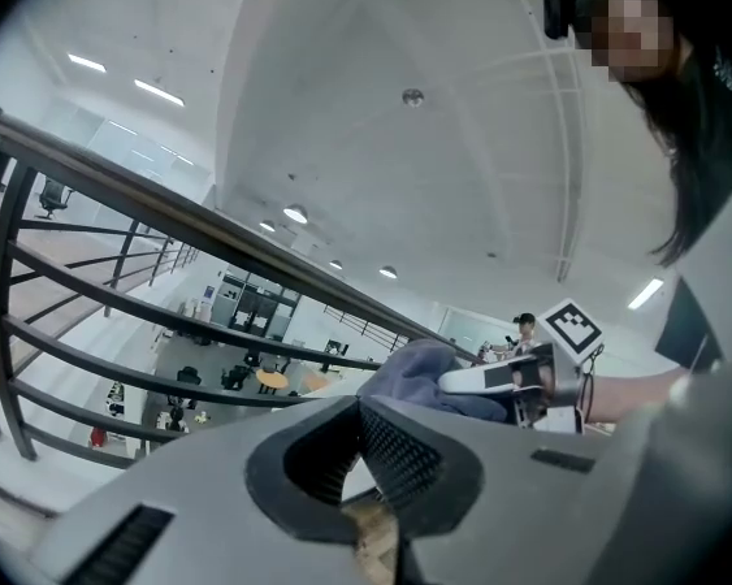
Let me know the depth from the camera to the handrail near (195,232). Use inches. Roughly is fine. around 12 in
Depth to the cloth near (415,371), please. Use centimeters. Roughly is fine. around 20 cm
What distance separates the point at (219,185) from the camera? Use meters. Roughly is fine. around 3.43 m
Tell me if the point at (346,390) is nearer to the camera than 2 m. no
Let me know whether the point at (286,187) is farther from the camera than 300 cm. yes
